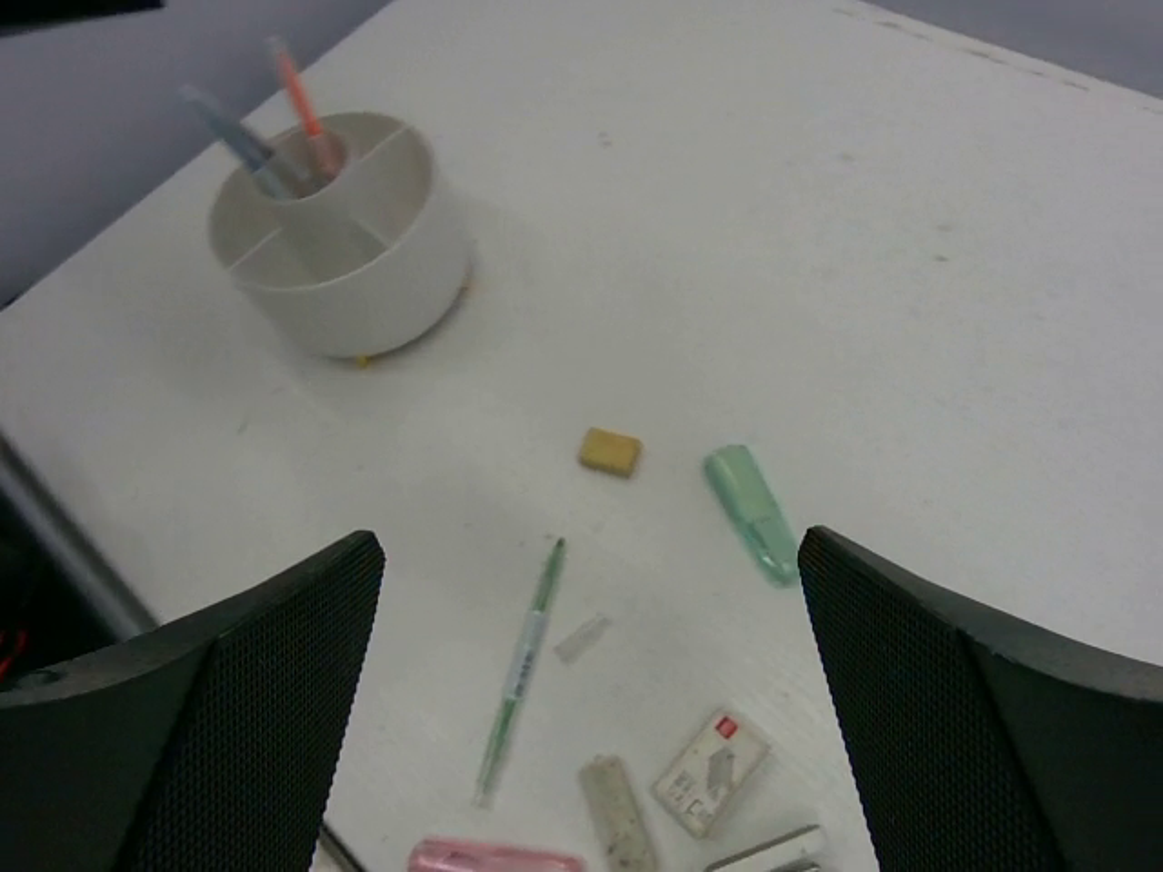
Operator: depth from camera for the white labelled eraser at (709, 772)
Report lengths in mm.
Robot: 336 mm.
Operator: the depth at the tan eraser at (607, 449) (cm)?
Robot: 42.4 cm.
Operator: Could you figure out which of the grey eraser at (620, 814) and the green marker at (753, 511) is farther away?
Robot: The green marker.
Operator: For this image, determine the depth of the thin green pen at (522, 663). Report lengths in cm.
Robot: 38.7 cm.
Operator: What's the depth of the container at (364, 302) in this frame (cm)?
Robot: 42.3 cm.
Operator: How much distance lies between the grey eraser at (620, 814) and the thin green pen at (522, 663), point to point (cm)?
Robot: 9.1 cm.
